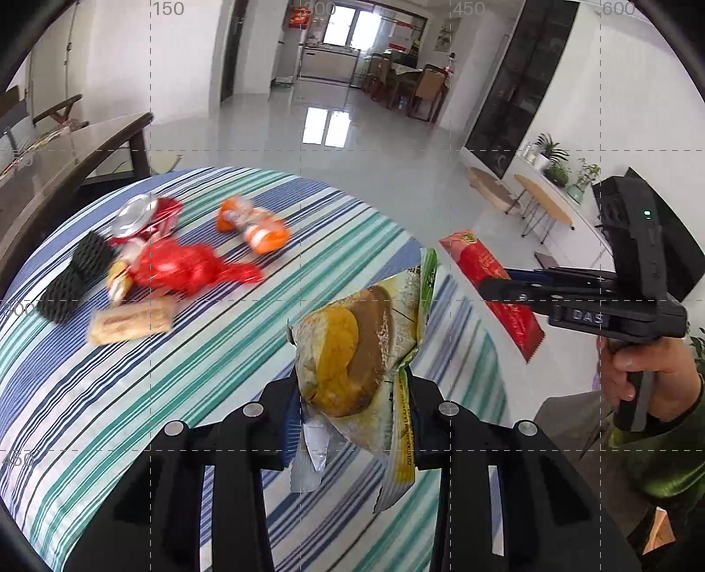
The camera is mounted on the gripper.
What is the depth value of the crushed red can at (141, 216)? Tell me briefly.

Somewhere near 21.1 centimetres.

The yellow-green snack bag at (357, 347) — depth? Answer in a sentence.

It's 9.0 centimetres away.

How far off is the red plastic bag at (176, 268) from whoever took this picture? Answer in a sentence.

The camera is 19.6 centimetres from the red plastic bag at (176, 268).

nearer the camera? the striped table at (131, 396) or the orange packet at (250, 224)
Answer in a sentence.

It looks like the striped table is nearer.

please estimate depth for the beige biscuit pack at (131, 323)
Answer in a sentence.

The beige biscuit pack at (131, 323) sits about 17.2 centimetres away.

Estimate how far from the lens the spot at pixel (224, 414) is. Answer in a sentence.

I'd say 17.0 centimetres.

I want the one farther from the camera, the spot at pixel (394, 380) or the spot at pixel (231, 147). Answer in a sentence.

The spot at pixel (231, 147) is deeper.

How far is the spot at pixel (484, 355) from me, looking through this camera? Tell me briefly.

26.1 centimetres, roughly.

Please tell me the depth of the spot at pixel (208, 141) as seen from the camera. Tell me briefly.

150.8 centimetres.

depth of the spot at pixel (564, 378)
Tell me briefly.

Maybe 89.9 centimetres.

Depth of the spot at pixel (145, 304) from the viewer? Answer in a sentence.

I'd say 18.6 centimetres.

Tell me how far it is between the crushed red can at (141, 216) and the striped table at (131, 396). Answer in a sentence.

The distance is about 18.1 centimetres.

